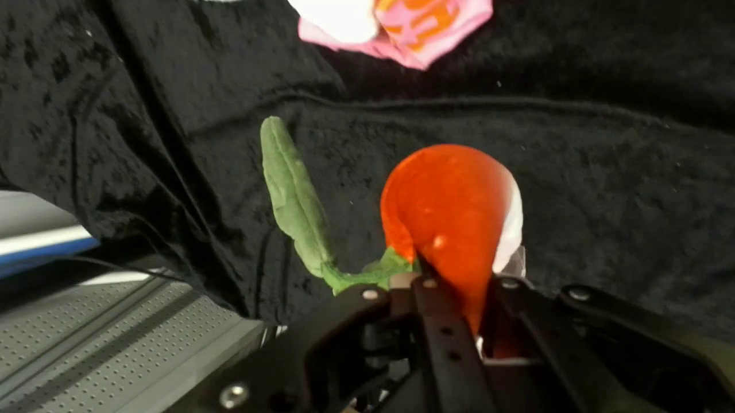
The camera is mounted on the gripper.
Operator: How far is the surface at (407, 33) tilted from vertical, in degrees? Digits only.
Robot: 12
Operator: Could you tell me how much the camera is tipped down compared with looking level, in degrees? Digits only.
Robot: 64
